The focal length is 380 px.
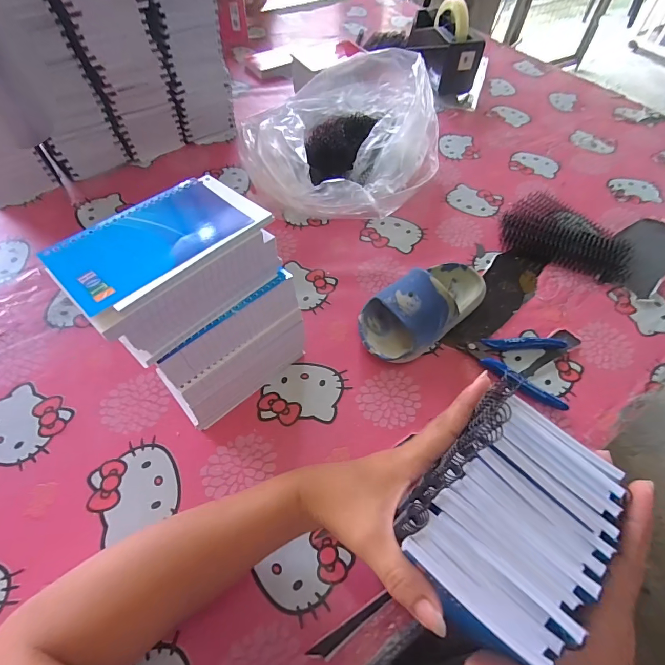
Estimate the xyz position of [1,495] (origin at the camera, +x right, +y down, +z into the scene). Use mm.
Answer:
(-288, 142, 333)

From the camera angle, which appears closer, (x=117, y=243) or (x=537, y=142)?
(x=117, y=243)

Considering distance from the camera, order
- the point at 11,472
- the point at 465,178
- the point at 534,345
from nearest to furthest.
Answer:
the point at 11,472 < the point at 534,345 < the point at 465,178

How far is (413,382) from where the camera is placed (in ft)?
1.336

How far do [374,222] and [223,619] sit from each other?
48.1 centimetres

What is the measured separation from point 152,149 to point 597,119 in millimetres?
838

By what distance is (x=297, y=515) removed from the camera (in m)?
0.260

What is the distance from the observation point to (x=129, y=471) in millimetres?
348

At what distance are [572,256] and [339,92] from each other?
43.0 centimetres

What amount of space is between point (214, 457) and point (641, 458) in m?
1.504

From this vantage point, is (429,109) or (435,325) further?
(429,109)

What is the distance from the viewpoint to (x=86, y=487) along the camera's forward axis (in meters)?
0.337

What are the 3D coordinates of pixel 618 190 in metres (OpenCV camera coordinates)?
(0.466, -0.231, 0.623)

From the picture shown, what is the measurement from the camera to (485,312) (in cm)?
46.4

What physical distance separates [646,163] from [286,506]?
2.706ft

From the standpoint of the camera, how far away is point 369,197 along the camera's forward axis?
0.511 metres

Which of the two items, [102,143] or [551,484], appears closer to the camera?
[551,484]

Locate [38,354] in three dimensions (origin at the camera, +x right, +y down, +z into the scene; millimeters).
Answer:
(-319, 24, 415)

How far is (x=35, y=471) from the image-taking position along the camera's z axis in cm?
34.5

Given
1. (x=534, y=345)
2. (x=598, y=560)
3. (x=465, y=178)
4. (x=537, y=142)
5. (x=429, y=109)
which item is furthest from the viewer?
(x=537, y=142)

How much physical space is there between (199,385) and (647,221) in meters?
0.683

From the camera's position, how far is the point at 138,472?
0.348m

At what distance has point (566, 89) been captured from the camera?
2.728 feet
